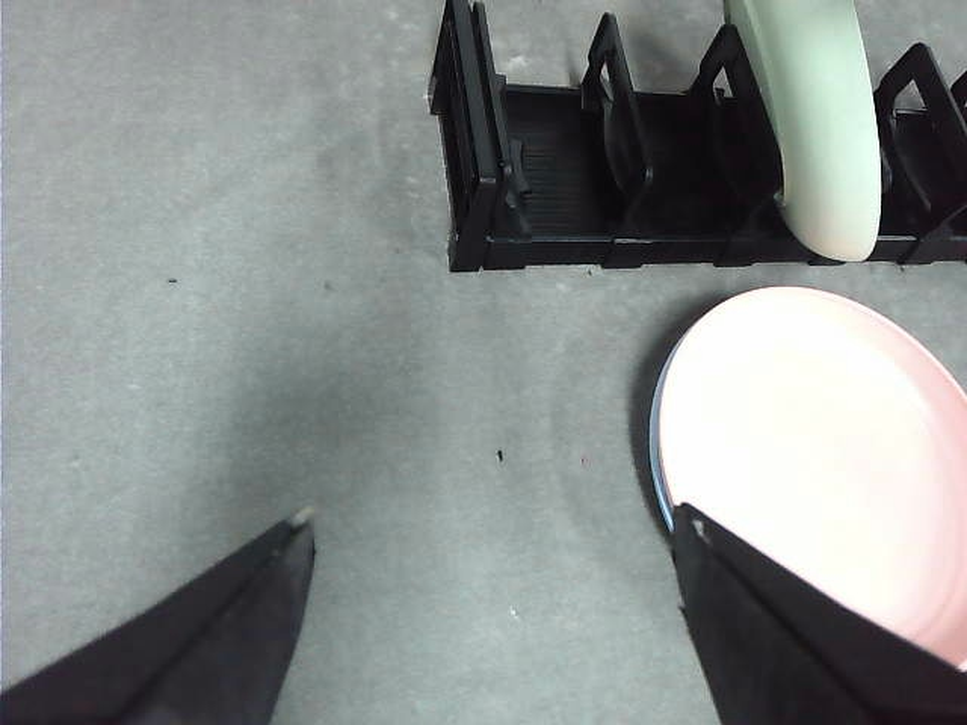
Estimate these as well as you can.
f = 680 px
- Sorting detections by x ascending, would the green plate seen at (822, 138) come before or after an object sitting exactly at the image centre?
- After
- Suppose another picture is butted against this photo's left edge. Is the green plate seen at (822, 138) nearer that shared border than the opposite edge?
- No
